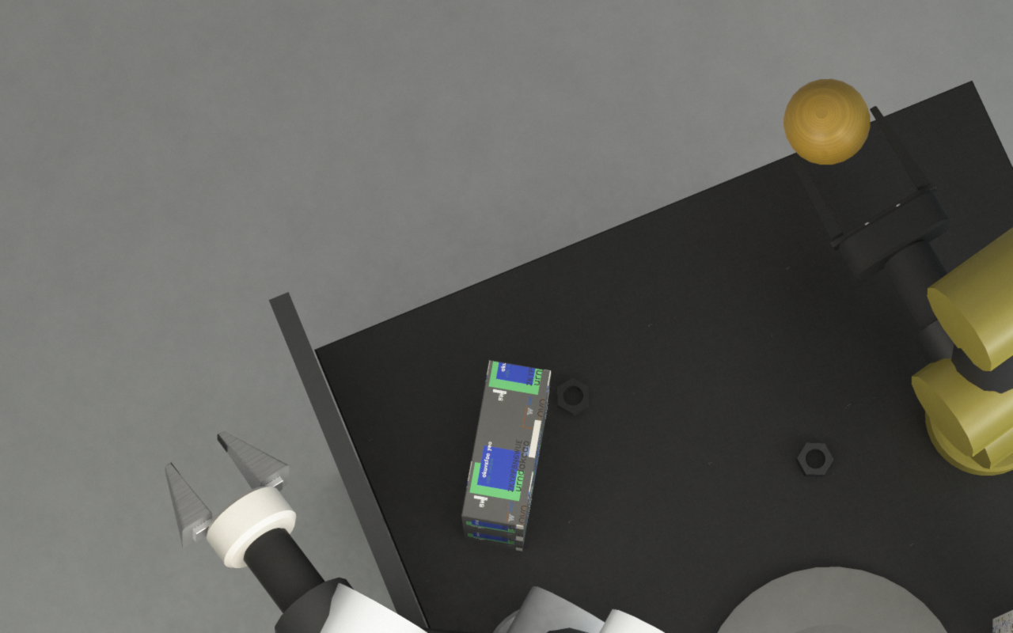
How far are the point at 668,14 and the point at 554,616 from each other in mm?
1416

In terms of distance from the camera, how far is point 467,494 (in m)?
2.535

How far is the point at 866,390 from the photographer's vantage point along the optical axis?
2774mm

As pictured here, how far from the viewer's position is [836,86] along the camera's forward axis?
2.577 m

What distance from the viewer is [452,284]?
369.3cm

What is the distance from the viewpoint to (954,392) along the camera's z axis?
8.150 ft

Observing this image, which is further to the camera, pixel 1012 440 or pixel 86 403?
pixel 86 403

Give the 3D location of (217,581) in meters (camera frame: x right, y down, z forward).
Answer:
(-0.385, 0.352, 3.617)

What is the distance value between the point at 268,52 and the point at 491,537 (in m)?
1.272

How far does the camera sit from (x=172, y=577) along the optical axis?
3.618 metres

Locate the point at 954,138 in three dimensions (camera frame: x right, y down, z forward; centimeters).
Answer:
(46.6, -18.5, 282.4)

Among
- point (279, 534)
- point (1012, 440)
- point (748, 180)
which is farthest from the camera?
point (748, 180)

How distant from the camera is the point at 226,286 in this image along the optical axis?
12.114ft

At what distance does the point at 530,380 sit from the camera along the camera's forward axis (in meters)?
2.555

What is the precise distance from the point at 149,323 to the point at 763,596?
1247mm

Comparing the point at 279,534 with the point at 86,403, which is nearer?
the point at 279,534

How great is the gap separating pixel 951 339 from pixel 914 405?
0.298 metres

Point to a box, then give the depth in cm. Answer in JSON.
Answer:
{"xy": [506, 455], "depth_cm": 254.2}
